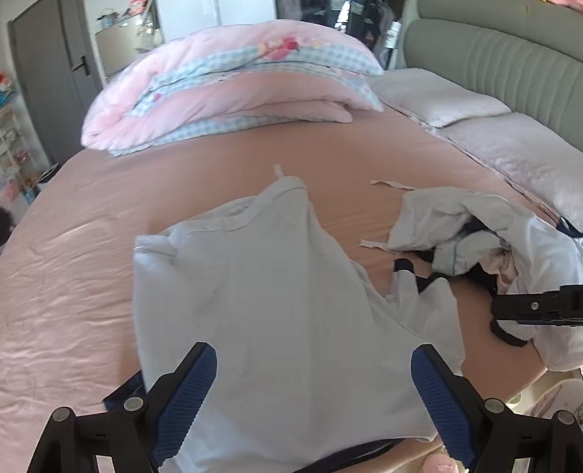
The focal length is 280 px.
Depth of the point at 424,201 from the viewer in centimetres? 42.2 cm
Depth of the point at 397,245 from the viewer in centimetres? 39.1 cm
Depth of the point at 312,173 from the viewer in centimetres? 59.5 cm
Depth of the point at 210,135 from the viewer in centimetres? 85.1 cm
Depth of the point at 473,313 from the viewer in centimetres? 30.0 cm
Depth of the point at 292,41 from the viewer in centimetres? 68.0 cm
Checking: how far is the point at 168,74 from my camera right now in centimetres? 67.2 cm
